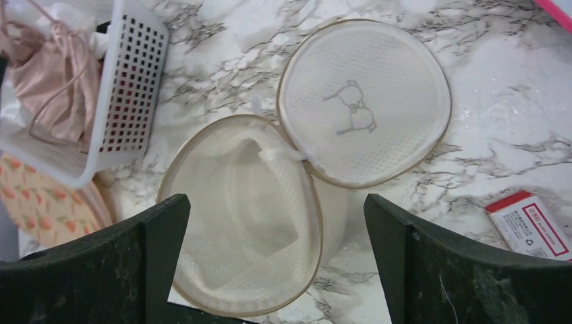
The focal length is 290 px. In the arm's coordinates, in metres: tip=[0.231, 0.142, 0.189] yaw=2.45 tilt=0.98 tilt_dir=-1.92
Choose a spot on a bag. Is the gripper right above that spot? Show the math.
Bag: pixel (54, 65)
Spot straight below the gripper: (346, 185)
Error right in the picture ≈ -0.335 m
Error up in the picture ≈ 0.142 m
Picture right, in the arm's axes = (cos(yaw), sin(yaw)) = (cos(2.45), sin(2.45)) = (-0.770, 0.638)
Picture up, in the arm's axes = (-sin(yaw), cos(yaw)) = (-0.638, -0.770)
Move = error right × picture right + error up × picture up = -0.335 × (-0.770, 0.638) + 0.142 × (-0.638, -0.770) = (0.167, -0.323) m
Target = tip + move = (0.231, 0.142) + (0.167, -0.323) = (0.398, -0.181) m
Length of the move = √(0.167² + (-0.323)²) = 0.364 m
Lined up (within 0.02 m)? 0.364 ≥ 0.02, so no
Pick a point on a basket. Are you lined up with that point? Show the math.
Basket: pixel (137, 33)
Spot straight below the gripper: (346, 185)
Error right in the picture ≈ -0.248 m
Error up in the picture ≈ 0.183 m
Picture right, in the arm's axes = (cos(yaw), sin(yaw)) = (cos(2.45), sin(2.45)) = (-0.770, 0.638)
Picture up, in the arm's axes = (-sin(yaw), cos(yaw)) = (-0.638, -0.770)
Move = error right × picture right + error up × picture up = -0.248 × (-0.770, 0.638) + 0.183 × (-0.638, -0.770) = (0.074, -0.299) m
Target = tip + move = (0.231, 0.142) + (0.074, -0.299) = (0.305, -0.157) m
Length of the move = √(0.074² + (-0.299)²) = 0.308 m
Lined up (within 0.02 m)? 0.308 ≥ 0.02, so no
